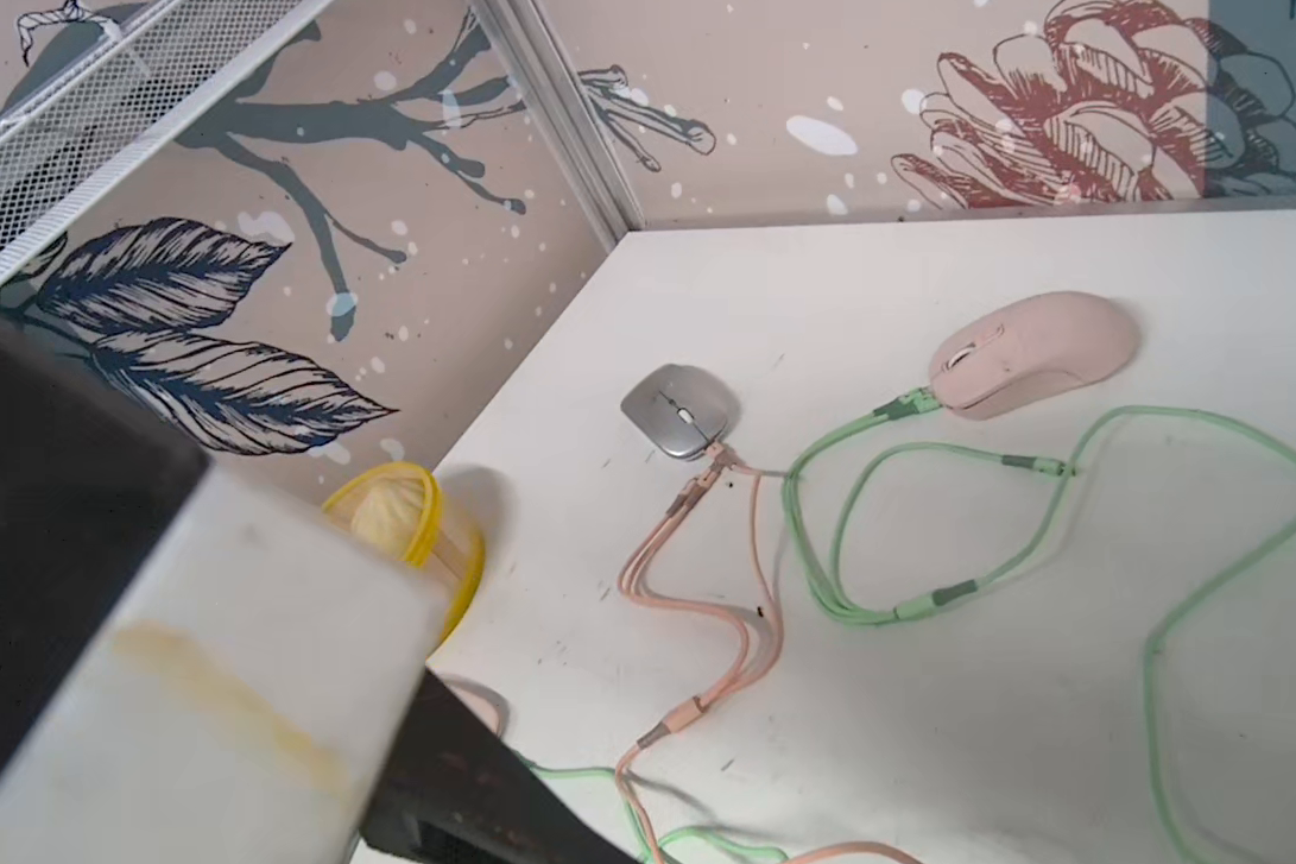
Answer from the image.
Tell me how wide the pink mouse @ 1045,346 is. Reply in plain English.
Measured across, the pink mouse @ 1045,346 comes to 0.052m.
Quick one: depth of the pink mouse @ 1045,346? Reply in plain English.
Measured from the camera, the pink mouse @ 1045,346 is 0.444m away.
